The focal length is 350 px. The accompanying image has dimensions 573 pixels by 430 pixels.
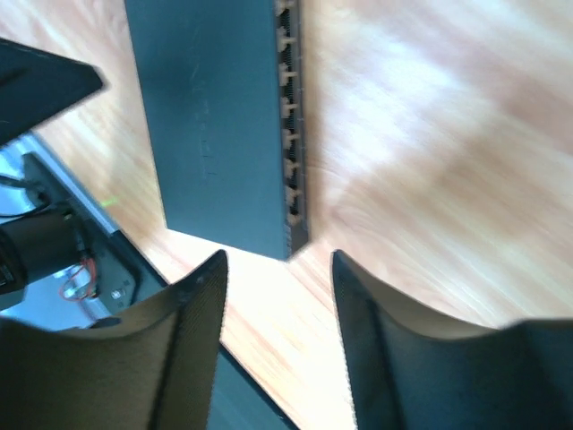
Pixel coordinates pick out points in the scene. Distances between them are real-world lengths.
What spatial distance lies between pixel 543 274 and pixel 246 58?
0.515ft

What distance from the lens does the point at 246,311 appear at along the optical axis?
26.1cm

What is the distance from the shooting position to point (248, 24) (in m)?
0.150

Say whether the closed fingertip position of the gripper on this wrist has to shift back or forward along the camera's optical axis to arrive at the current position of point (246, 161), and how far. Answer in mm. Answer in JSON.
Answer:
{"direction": "forward", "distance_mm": 29}

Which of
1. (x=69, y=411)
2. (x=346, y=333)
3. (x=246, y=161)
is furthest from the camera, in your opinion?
(x=246, y=161)

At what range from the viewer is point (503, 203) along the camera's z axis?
14.1 cm

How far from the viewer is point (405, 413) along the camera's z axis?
0.067 metres

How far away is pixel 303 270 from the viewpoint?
0.706ft

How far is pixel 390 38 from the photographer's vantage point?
144 millimetres

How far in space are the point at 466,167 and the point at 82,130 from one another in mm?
309

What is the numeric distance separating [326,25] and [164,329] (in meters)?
0.146

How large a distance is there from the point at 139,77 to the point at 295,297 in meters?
0.166

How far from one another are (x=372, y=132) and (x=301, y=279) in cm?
10.2

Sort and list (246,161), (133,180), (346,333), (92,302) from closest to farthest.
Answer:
1. (346,333)
2. (246,161)
3. (133,180)
4. (92,302)

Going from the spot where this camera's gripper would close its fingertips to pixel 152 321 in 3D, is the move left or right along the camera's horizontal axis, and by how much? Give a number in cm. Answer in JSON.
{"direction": "left", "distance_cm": 2.7}

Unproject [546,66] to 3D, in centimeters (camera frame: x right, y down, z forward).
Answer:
(9.2, -5.1, 11.9)

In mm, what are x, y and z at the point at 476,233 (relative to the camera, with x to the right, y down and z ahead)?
(85, 9, 150)

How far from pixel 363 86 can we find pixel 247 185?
7.5cm

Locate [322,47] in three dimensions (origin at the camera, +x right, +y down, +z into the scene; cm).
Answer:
(1.9, -7.8, 16.1)

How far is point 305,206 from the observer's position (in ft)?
0.638

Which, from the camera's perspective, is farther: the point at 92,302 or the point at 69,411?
the point at 92,302

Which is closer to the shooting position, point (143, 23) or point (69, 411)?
point (69, 411)

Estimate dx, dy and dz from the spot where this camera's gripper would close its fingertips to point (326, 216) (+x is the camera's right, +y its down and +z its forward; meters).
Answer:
(0.025, -0.019, 0.043)

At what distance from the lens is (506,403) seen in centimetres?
3.9

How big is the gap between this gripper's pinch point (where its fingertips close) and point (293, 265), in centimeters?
7.1

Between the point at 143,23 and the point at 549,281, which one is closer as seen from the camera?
the point at 549,281

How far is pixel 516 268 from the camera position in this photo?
146 mm
